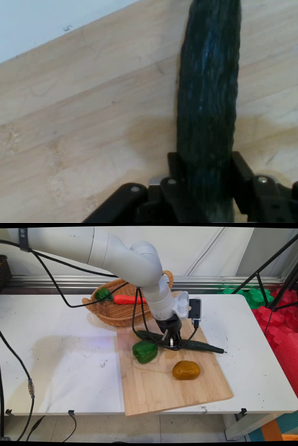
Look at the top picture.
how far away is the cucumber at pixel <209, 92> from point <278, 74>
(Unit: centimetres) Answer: 6.8 centimetres.
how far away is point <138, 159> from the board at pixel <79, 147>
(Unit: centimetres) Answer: 4.6 centimetres.
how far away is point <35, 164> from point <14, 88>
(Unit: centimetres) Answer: 6.1 centimetres.
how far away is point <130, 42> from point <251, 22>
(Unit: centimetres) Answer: 8.4 centimetres.
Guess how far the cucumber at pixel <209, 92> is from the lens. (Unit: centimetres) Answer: 17.3 centimetres.
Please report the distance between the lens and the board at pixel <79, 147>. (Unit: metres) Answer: 0.240 metres.
